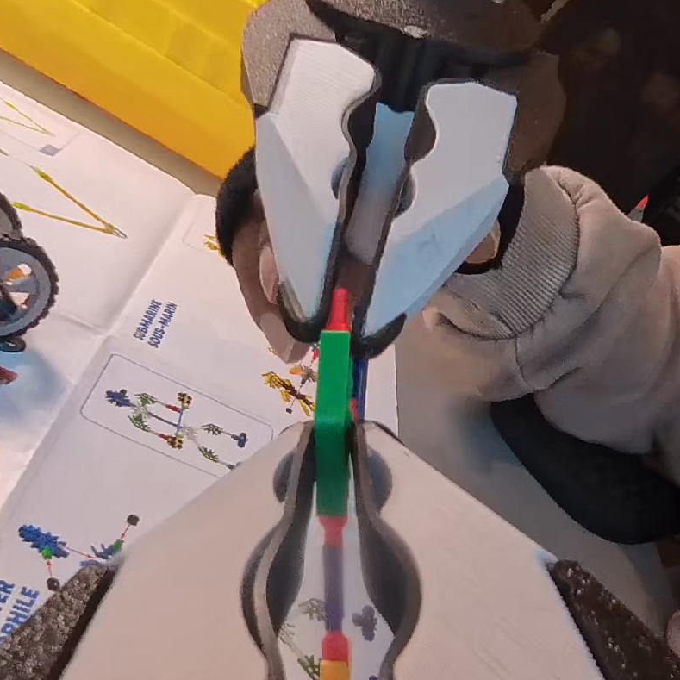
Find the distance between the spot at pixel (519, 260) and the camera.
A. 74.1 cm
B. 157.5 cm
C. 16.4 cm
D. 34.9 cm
D
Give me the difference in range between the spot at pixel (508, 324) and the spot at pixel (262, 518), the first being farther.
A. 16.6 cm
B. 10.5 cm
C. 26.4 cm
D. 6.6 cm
C
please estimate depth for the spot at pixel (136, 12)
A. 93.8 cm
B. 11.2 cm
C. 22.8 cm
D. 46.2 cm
D
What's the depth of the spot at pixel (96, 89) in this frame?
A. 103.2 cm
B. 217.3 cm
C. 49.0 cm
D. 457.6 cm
C
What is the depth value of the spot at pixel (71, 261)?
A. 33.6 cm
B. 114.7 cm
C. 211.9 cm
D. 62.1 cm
A
